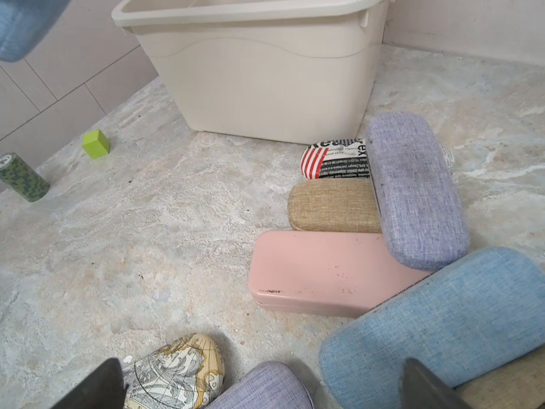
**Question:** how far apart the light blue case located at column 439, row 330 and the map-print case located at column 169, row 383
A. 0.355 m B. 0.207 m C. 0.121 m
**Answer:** B

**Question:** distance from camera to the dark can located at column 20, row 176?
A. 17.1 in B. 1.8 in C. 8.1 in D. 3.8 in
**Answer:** A

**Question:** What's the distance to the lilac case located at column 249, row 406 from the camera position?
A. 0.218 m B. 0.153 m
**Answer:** A

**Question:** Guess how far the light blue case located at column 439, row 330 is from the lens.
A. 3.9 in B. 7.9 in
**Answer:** B

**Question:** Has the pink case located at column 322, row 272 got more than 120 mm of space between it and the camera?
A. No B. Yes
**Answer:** B

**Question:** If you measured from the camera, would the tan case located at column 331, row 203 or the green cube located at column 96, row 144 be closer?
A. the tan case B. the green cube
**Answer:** A

